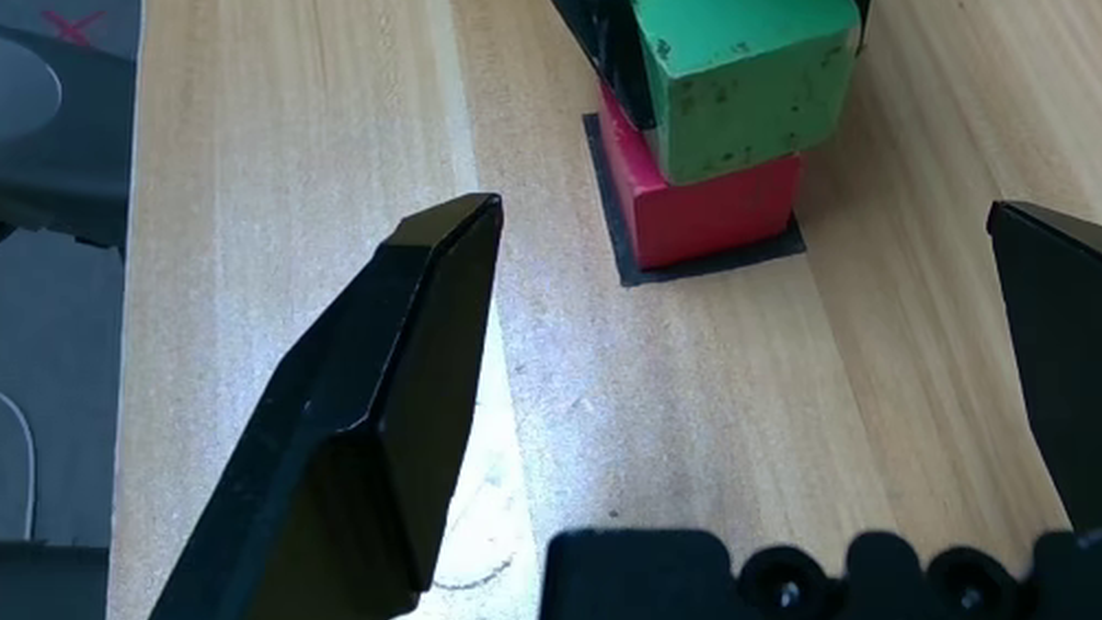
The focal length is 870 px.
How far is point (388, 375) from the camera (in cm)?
8.3
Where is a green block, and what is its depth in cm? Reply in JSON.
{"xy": [743, 31], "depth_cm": 16.7}
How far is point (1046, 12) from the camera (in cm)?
27.4
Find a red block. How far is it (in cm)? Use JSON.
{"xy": [706, 207], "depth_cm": 20.8}
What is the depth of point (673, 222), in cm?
21.0
